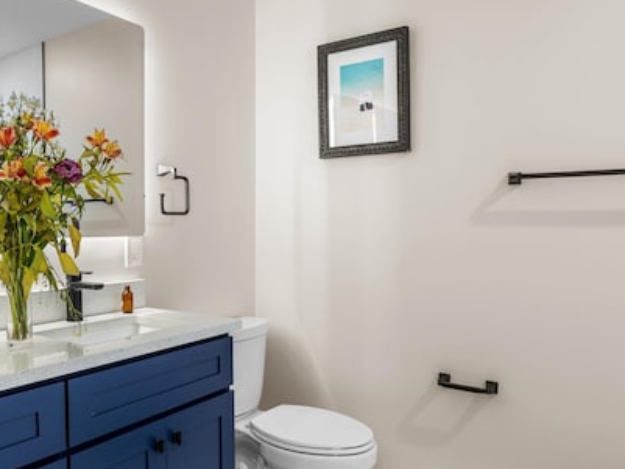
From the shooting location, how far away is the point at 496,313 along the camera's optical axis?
220 centimetres

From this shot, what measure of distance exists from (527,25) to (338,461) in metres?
1.65

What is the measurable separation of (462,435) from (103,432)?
1.44m

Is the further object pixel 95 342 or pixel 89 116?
pixel 89 116

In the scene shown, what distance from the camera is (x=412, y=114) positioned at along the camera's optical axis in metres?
2.35

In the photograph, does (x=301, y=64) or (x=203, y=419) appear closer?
(x=203, y=419)

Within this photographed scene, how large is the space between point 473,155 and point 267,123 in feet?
3.20

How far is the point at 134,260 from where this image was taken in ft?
6.89

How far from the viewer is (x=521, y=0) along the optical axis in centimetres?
214

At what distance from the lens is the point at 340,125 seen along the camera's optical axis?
2506 mm

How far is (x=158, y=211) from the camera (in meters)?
2.19

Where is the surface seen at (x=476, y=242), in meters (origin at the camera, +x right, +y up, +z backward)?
(0.61, -0.03, -2.23)

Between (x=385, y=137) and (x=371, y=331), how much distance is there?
31.8 inches

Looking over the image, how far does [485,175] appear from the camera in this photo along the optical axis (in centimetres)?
222

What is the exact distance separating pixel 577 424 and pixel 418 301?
2.21ft

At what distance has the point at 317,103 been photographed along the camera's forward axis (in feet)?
8.45

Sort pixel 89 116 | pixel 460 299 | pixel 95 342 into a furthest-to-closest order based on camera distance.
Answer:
pixel 460 299, pixel 89 116, pixel 95 342

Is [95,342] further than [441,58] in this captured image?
No

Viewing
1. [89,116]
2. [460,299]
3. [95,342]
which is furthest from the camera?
[460,299]

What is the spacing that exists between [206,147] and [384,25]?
894 millimetres

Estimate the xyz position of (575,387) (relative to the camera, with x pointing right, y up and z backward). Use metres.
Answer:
(0.89, -0.52, -2.07)

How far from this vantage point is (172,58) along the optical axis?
7.41ft

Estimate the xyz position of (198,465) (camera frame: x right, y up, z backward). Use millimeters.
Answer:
(-335, -675, -1664)
